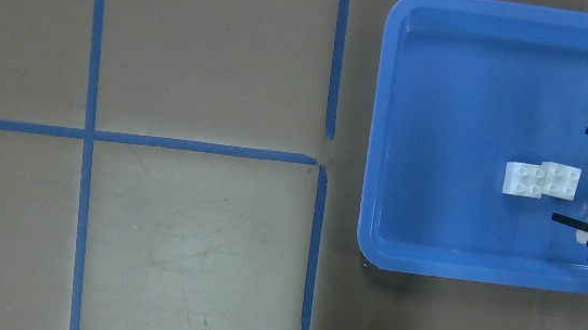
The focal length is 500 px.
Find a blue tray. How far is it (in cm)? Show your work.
Position in the image: (488, 84)
Edge pixels: (501, 282), (533, 7)
Apparent span = √((533 - 501)² + (282 - 7)²) = 277 px
Physical span ≈ 26.4 cm
Depth = focal length · physical span / apparent span = 500 · 26.4 / 277 = 47.7 cm
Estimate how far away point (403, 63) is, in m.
0.501
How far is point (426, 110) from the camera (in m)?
0.506
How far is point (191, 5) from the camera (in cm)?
49.6
